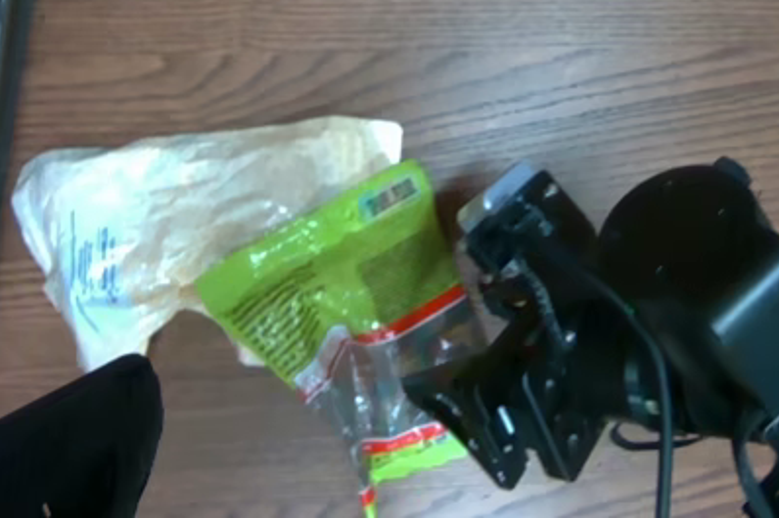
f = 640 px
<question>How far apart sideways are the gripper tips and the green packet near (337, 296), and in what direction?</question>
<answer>Roughly 8.3 centimetres left for the green packet near (337, 296).</answer>
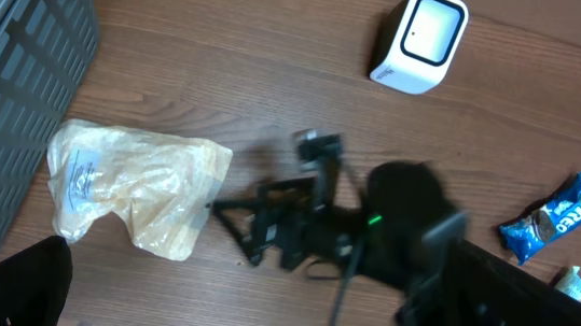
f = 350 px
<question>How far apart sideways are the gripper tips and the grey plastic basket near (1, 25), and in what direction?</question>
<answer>Roughly 13.7 centimetres left for the grey plastic basket near (1, 25).</answer>
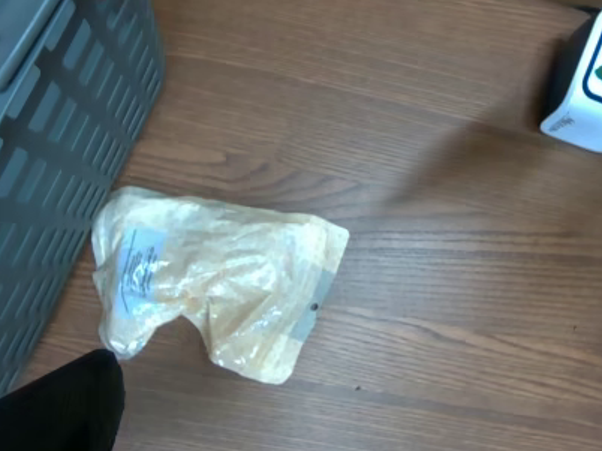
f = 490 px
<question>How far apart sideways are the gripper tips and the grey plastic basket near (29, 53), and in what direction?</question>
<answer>Roughly 13.6 centimetres left for the grey plastic basket near (29, 53).</answer>
